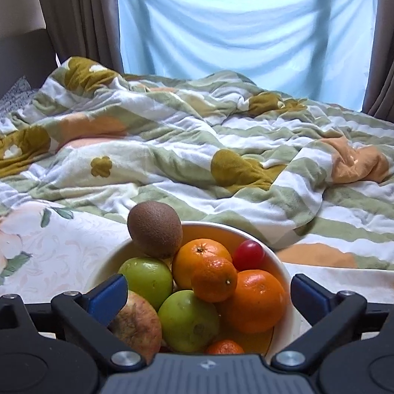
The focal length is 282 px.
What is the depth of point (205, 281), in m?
0.21
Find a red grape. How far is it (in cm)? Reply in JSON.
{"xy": [248, 254], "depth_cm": 26.0}
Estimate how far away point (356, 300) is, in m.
0.09
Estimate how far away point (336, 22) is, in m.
0.97
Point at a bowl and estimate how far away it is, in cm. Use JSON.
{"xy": [273, 263], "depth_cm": 26.2}
